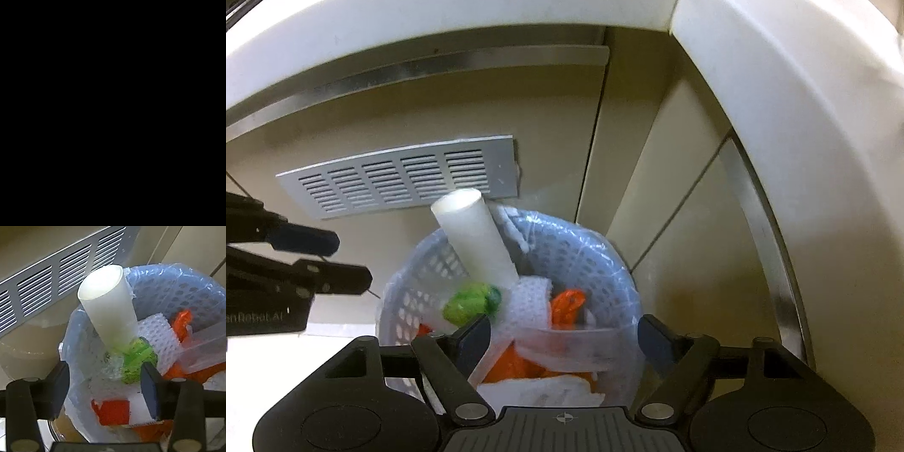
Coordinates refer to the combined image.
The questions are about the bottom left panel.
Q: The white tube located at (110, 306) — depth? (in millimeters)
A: 268 millimeters
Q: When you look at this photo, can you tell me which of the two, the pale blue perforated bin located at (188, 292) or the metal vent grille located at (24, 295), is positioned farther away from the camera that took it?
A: The pale blue perforated bin
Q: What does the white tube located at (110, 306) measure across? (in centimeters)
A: 4.5 centimeters
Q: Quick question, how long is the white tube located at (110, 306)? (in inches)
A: 3.6 inches
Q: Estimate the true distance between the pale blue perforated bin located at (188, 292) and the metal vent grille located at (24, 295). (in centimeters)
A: 21.7 centimeters
